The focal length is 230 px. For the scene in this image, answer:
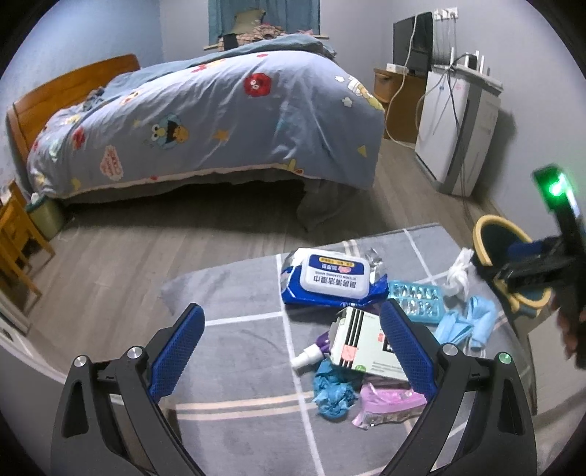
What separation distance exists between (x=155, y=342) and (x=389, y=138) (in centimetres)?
167.8

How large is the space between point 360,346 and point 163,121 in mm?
773

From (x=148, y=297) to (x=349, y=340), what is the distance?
0.607 meters

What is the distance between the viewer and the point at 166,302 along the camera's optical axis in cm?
33.2

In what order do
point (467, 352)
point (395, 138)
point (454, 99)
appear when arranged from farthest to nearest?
point (395, 138)
point (454, 99)
point (467, 352)

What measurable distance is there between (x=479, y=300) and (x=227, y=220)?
2.513 ft

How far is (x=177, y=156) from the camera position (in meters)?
0.627

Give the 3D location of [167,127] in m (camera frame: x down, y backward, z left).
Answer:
(-0.363, -0.569, 0.400)

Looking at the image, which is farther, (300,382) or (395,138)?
(395,138)

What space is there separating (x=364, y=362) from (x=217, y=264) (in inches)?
21.15

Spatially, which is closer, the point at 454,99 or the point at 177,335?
the point at 177,335

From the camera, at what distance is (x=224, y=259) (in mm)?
665

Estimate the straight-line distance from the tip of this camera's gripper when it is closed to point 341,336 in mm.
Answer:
127

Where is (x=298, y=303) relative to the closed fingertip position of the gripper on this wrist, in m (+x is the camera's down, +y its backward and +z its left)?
(0.053, -0.180, -0.007)

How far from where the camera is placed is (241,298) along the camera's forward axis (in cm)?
31.5

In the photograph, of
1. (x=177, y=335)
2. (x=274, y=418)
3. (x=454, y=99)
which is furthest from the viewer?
(x=454, y=99)

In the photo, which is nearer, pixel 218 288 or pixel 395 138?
pixel 218 288

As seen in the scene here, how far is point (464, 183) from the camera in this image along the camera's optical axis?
0.849m

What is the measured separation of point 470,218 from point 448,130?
0.407 m

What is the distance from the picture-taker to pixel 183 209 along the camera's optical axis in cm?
84.1

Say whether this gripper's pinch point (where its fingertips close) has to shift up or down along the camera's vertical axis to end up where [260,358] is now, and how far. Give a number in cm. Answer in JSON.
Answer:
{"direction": "down", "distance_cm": 11.3}

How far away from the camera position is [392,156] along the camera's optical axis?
1.164 metres

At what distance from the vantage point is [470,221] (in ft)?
2.530

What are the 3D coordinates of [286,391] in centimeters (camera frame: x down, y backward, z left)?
(17.9, -22.5, 0.8)

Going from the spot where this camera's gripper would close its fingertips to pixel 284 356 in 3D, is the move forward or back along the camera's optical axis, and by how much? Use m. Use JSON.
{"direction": "forward", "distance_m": 0.128}

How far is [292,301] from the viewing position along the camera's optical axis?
0.284m

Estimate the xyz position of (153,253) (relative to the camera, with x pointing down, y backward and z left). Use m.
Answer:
(0.042, -0.682, 0.490)
